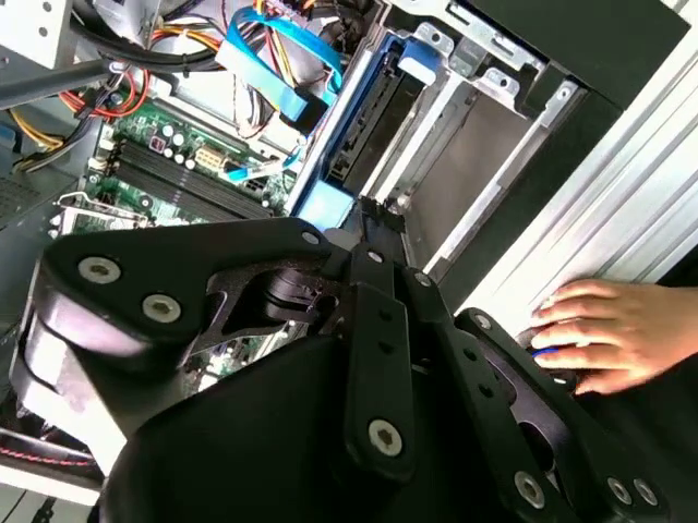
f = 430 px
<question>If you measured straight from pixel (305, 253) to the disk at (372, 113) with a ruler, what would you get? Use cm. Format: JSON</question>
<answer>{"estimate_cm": 11.4}</answer>
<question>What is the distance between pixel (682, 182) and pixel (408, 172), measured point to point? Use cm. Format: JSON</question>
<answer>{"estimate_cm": 23.8}</answer>
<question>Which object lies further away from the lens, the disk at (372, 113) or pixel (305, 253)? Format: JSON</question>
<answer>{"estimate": "disk at (372, 113)"}</answer>
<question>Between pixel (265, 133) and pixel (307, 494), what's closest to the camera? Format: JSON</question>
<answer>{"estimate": "pixel (307, 494)"}</answer>
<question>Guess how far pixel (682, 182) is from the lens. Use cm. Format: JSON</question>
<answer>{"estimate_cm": 36.9}</answer>
